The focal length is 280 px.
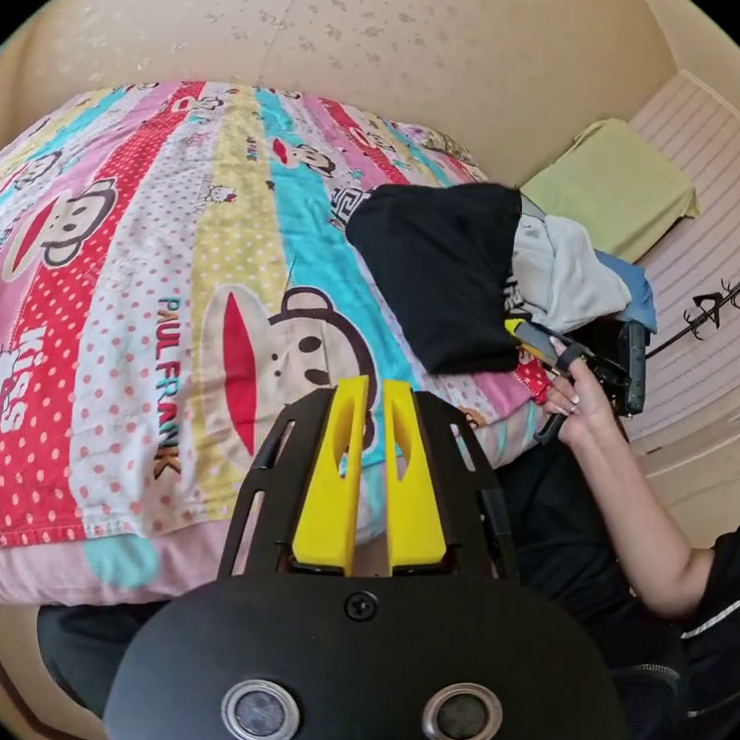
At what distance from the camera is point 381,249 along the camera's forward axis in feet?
1.19

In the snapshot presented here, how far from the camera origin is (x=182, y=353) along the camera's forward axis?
0.696 feet

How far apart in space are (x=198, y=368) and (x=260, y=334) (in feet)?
0.23

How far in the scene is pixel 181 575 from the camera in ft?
0.47

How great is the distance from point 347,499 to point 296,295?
27.3 centimetres

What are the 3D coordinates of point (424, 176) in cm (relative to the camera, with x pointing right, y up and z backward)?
(17.6, 63.4, -79.3)

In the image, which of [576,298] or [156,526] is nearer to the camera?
[156,526]

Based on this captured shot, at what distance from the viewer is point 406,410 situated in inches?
4.14

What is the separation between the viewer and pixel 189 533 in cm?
16.1

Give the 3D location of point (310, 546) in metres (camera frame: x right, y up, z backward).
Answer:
(-0.015, -0.043, -0.060)

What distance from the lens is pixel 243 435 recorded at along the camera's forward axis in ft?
0.67

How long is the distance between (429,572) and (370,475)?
17.9cm

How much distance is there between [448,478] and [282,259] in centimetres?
33.1

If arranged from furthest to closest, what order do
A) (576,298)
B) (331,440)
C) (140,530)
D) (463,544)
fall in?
(576,298) > (140,530) > (331,440) > (463,544)

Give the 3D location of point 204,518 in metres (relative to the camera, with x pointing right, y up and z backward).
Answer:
(-0.125, -0.109, -0.171)

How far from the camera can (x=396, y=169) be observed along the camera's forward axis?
71.9 cm

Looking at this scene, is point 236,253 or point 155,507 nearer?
point 155,507

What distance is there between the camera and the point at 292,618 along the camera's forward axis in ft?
0.13

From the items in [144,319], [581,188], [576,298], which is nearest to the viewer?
[144,319]

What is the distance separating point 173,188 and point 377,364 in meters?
0.40

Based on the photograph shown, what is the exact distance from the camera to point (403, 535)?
0.207 feet

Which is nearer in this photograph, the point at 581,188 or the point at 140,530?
the point at 140,530

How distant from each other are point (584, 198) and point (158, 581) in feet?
8.07
